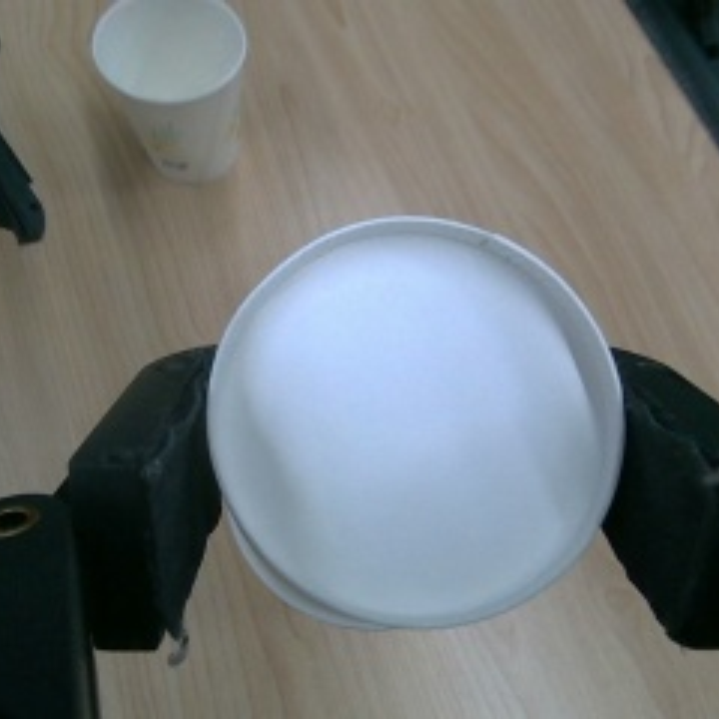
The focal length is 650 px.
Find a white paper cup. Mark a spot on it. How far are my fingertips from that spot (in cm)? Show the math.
Where the fingertips would meet: at (397, 396), depth ≈ 11.2 cm
White paper cup: at (414, 420), depth ≈ 8.7 cm
Forward = object depth - fingertip depth = 8.7 - 11.2 = -2.5 cm
Right of the fingertips ≈ 0.0 cm
Down from the fingertips ≈ 0.2 cm
Distance = sqrt(forward^2 + right^2 + down^2) = sqrt((-2.5)^2 + 0.0^2 + 0.2^2) = 2.5 cm
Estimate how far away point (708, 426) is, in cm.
7.6
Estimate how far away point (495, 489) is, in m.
0.085
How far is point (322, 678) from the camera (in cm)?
29.7
